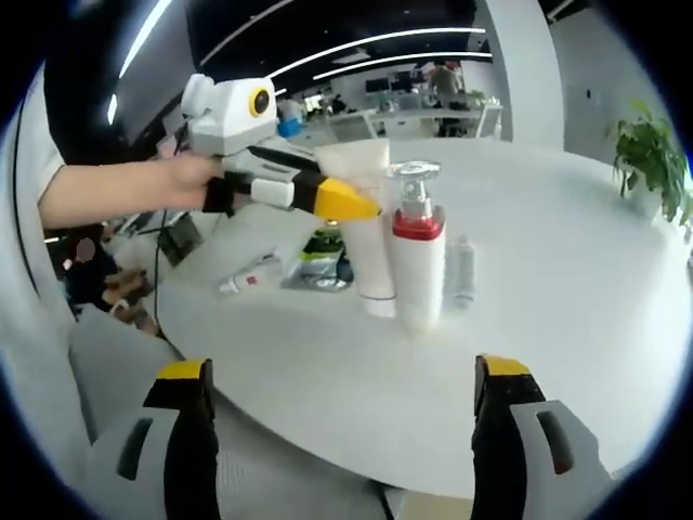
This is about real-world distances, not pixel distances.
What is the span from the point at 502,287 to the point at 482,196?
0.872 ft

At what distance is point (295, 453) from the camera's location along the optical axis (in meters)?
0.155

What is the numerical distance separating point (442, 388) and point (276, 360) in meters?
0.183

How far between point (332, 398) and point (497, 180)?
58.9cm

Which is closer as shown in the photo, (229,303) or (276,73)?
(229,303)

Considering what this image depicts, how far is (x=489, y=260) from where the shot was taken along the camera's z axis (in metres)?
0.276

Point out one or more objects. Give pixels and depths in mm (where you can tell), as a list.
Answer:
- white tabletop (541, 283)
- red-collared white pump bottle (418, 256): 167 mm
- upright white plastic tube (363, 233): 191 mm

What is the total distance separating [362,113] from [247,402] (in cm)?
205.9

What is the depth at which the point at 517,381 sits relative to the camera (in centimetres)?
6.3

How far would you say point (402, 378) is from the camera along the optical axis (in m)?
0.194

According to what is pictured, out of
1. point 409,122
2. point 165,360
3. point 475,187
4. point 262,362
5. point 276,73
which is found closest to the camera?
point 262,362

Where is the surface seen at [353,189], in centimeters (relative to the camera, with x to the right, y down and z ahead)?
(0.8, -5.5, 17.0)

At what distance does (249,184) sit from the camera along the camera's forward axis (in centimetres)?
15.8

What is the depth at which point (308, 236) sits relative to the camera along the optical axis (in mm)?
450

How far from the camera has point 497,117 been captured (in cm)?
126.1

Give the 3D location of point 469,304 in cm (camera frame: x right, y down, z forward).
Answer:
(14.6, 5.1, 23.5)

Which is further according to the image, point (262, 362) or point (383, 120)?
point (383, 120)

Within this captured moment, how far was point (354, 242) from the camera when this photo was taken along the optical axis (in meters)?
0.201
